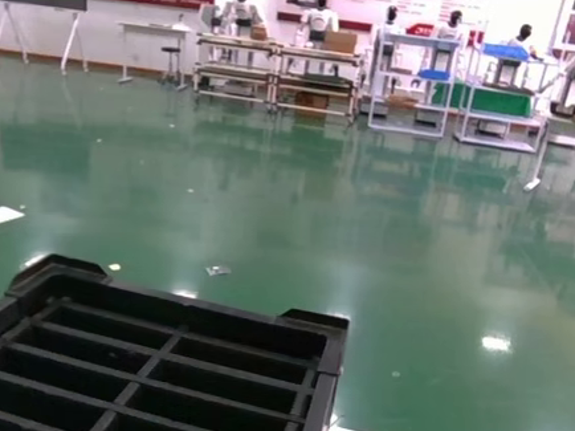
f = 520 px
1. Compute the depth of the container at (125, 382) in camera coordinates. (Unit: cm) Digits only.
44.4
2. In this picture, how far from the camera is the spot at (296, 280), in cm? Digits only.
252.0
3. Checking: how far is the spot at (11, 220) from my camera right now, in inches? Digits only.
108.7
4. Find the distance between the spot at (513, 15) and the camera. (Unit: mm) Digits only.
6416
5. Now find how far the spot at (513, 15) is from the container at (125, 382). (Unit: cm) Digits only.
712.2
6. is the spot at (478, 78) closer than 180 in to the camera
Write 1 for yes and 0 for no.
0
